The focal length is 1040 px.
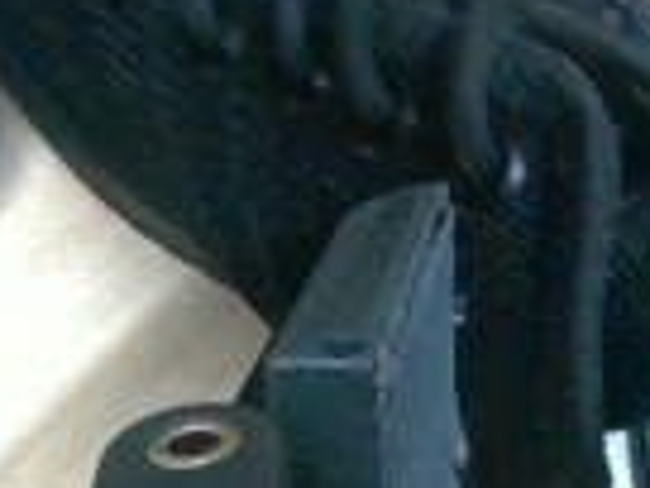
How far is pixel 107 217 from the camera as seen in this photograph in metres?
0.224

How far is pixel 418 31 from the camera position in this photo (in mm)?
145

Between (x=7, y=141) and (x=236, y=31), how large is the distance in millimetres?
86

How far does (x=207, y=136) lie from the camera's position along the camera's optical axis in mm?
170

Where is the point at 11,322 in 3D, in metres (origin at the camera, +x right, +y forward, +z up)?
(-0.059, 0.220, -0.015)

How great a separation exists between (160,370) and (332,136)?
79 millimetres

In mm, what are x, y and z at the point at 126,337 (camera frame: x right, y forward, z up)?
(-38, 218, -18)

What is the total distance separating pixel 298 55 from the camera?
15.5cm

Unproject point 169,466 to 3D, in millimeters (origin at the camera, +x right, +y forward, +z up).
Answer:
(-10, 72, -15)

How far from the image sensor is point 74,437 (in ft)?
0.701

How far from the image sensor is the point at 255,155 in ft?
0.548

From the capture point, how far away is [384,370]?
0.247 ft

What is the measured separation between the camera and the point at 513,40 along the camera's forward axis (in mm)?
138

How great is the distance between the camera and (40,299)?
0.221m
